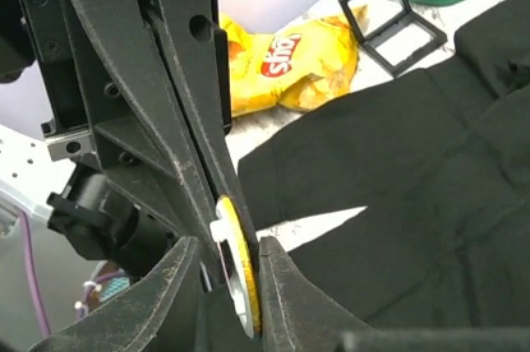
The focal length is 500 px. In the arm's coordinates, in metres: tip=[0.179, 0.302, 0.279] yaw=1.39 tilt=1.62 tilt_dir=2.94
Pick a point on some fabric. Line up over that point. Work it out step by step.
Fabric: at (498, 163)
Going straight down, the gripper lands at: (228, 248)
Gap right in the picture: about 0.104 m
Gap up in the picture: about 0.200 m
Picture right, in the arm's axes = (cos(yaw), sin(yaw)) = (cos(1.39), sin(1.39)) = (0.180, 0.984)
Picture up, in the arm's axes = (-sin(yaw), cos(yaw)) = (-0.984, 0.180)
Move = gap right * picture right + gap up * picture up = 0.104 * (0.180, 0.984) + 0.200 * (-0.984, 0.180) = (-0.178, 0.138) m
Target = tip + move = (0.179, 0.302) + (-0.178, 0.138) = (0.001, 0.440) m
Length of the move = sqrt((-0.178)^2 + 0.138^2) = 0.225 m
Lined up before the move (within 0.02 m)? 0.225 >= 0.02, so no
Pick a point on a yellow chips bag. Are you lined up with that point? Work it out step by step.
Yellow chips bag: at (300, 68)
Going straight down, the gripper lands at: (228, 248)
Gap right in the picture: about -0.040 m (measured in the arm's xy plane; from this camera angle, the point appears right of the landing spot)
Gap up in the picture: about 0.388 m
Picture right, in the arm's axes = (cos(yaw), sin(yaw)) = (cos(1.39), sin(1.39)) = (0.180, 0.984)
Picture up, in the arm's axes = (-sin(yaw), cos(yaw)) = (-0.984, 0.180)
Move = gap right * picture right + gap up * picture up = -0.040 * (0.180, 0.984) + 0.388 * (-0.984, 0.180) = (-0.389, 0.030) m
Target = tip + move = (0.179, 0.302) + (-0.389, 0.030) = (-0.210, 0.332) m
Length of the move = sqrt((-0.389)^2 + 0.030^2) = 0.390 m
Lined up (within 0.02 m)? 0.390 >= 0.02, so no
